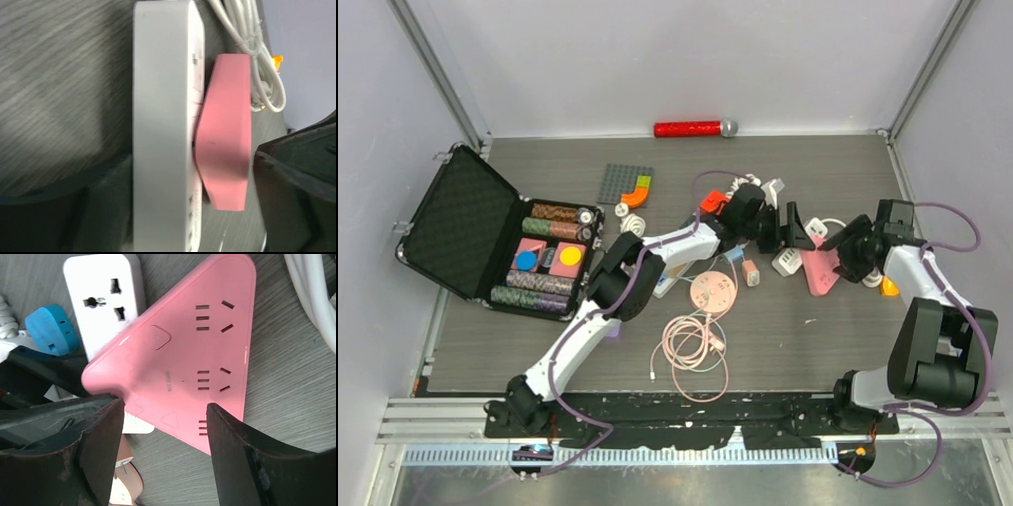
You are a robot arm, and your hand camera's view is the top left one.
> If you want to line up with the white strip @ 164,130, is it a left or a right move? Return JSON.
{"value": "left"}
